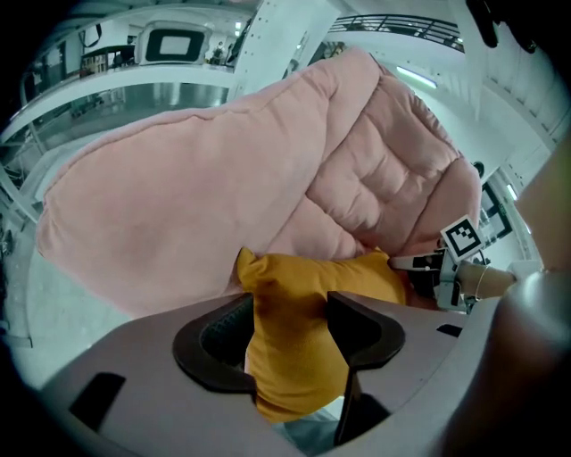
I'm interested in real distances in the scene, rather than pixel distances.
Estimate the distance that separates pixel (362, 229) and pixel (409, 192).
Roughly 19.1 centimeters
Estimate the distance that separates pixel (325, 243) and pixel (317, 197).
Roughly 12.0 centimeters
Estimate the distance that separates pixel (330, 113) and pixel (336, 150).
Roughly 10.0 centimeters
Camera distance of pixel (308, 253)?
Roughly 25.0 centimeters
